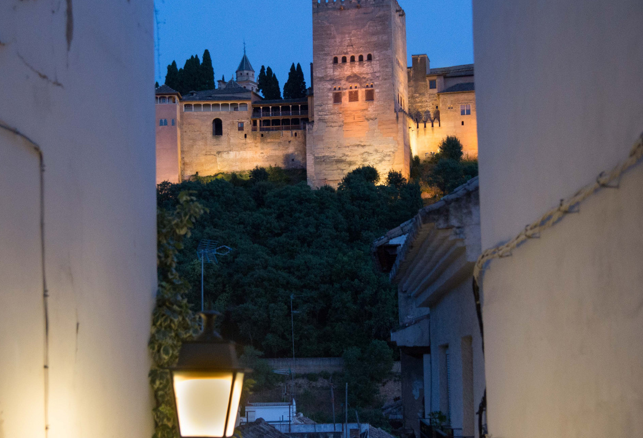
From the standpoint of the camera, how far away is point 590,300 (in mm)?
3221

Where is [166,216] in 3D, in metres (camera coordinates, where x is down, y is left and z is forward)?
(-0.02, 1.01, 5.65)

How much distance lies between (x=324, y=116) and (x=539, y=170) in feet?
196

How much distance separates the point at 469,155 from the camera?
62.8 m

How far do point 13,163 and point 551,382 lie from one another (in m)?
2.37

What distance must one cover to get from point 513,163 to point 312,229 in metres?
49.1

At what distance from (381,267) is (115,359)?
396 inches

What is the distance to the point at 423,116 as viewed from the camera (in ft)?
215

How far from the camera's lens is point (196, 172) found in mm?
63733

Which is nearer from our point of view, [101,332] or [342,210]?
[101,332]

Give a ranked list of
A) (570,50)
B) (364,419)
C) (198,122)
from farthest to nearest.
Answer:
(198,122) > (364,419) > (570,50)

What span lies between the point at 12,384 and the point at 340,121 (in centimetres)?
6045

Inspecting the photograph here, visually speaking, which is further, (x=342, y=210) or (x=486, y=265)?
(x=342, y=210)

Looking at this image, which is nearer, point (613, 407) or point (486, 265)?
point (613, 407)

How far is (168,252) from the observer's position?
5.67 metres

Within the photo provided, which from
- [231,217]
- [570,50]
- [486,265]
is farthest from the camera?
[231,217]

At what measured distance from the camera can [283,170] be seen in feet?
209

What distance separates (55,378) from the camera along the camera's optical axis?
3.46m

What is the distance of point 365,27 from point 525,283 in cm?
6047

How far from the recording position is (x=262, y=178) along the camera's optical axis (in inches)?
2438

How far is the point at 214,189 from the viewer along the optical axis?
56.2m

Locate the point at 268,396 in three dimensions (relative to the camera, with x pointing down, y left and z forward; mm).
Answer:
(9132, 2721, 44544)

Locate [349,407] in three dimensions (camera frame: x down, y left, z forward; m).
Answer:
(9.43, -1.41, 43.39)
